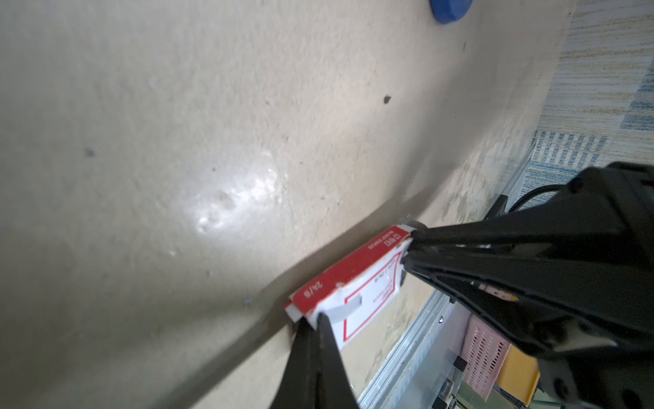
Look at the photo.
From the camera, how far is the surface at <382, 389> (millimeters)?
232
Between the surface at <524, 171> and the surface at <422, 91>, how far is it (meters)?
0.544
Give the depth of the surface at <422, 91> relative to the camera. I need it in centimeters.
12.0
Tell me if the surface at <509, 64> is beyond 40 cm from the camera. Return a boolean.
false
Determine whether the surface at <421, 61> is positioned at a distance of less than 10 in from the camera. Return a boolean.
true
